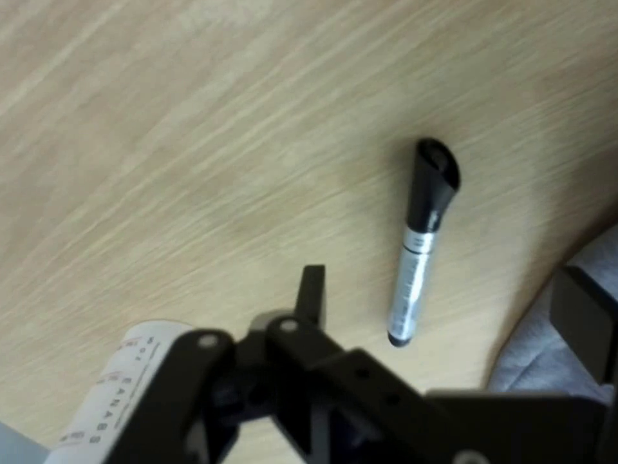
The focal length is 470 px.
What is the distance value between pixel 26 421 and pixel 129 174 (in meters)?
0.323

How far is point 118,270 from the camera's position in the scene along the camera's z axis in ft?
0.926

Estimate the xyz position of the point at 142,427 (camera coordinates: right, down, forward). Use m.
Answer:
(-0.030, 0.035, 0.088)

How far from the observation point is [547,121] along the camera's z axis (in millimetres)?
183

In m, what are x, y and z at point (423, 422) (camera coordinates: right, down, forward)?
(0.019, 0.031, 0.076)

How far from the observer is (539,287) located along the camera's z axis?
0.813 ft

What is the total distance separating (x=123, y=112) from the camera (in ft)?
0.688

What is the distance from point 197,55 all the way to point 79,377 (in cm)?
28.7

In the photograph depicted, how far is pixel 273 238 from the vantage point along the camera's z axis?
24.9 centimetres

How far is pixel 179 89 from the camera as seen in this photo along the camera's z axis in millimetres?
198

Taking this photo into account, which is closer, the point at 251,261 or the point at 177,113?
the point at 177,113

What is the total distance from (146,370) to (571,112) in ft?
0.831

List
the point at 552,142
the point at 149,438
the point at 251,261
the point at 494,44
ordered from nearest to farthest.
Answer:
1. the point at 149,438
2. the point at 494,44
3. the point at 552,142
4. the point at 251,261

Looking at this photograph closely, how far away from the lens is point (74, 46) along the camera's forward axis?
19.2cm

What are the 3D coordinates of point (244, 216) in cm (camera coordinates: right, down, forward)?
(-3.2, -0.8, 24.1)

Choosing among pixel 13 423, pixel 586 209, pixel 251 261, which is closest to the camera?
pixel 586 209

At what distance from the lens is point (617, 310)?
0.399ft

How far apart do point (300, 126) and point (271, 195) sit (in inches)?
1.64

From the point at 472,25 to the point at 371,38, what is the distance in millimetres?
36

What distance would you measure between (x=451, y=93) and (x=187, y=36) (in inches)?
4.06

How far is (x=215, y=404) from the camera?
0.338 ft

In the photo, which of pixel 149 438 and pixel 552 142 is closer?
pixel 149 438

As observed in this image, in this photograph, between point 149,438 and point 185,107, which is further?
point 185,107
